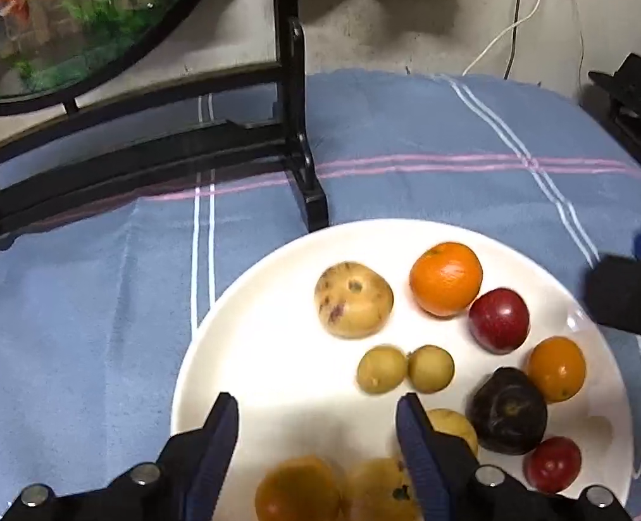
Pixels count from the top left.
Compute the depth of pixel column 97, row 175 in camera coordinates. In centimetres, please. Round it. Depth: 29 centimetres.
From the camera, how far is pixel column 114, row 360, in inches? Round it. About 9 inches.
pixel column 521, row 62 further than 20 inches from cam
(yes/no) Yes.
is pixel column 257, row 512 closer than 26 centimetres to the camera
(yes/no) Yes.
